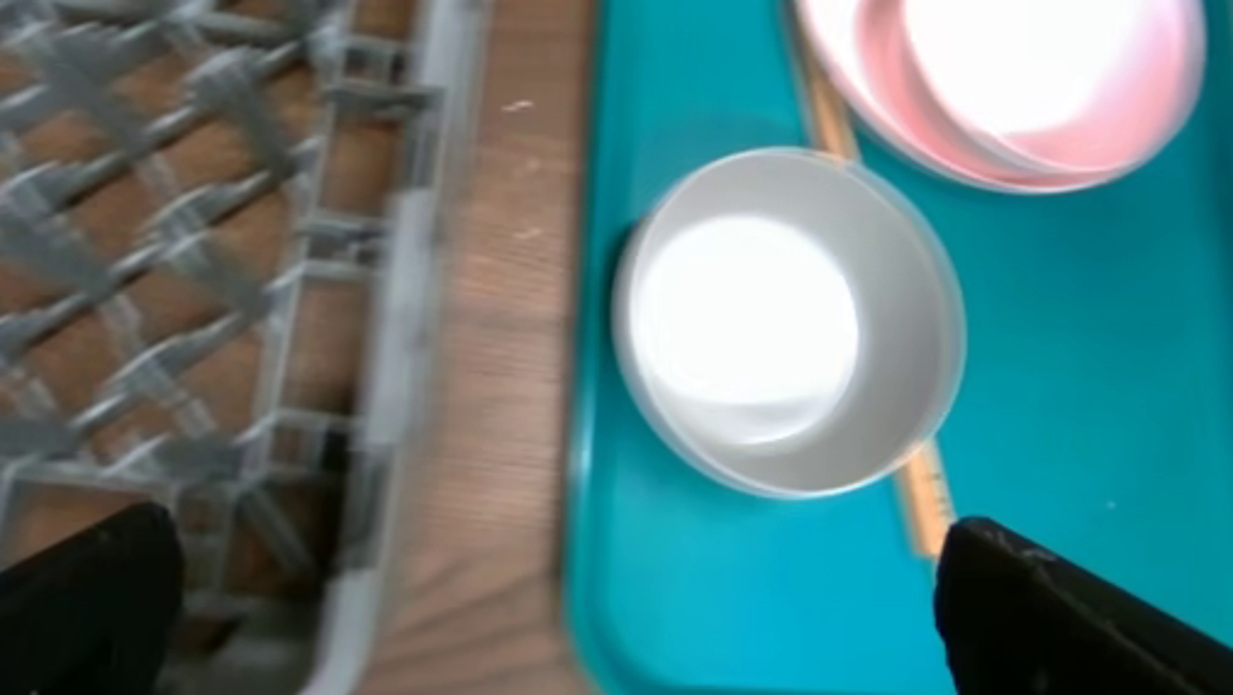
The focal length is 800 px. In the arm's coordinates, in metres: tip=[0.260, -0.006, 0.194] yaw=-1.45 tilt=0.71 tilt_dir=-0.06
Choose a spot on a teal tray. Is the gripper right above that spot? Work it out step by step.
Teal tray: pixel (1127, 435)
Where the gripper would land: (474, 490)
Error right in the picture ≈ 0.272 m
Error up in the picture ≈ 0.021 m
Picture right, in the arm's axes = (cos(yaw), sin(yaw)) = (cos(-1.45), sin(-1.45)) = (0.121, -0.993)
Picture up, in the arm's axes = (-sin(yaw), cos(yaw)) = (0.993, 0.121)
Move = error right * picture right + error up * picture up = 0.272 * (0.121, -0.993) + 0.021 * (0.993, 0.121) = (0.054, -0.268) m
New position = tip + move = (0.260, -0.006) + (0.054, -0.268) = (0.314, -0.274) m
Length of the move = sqrt(0.054^2 + (-0.268)^2) = 0.273 m
Lined up (within 0.02 m)? 0.273 >= 0.02, so no
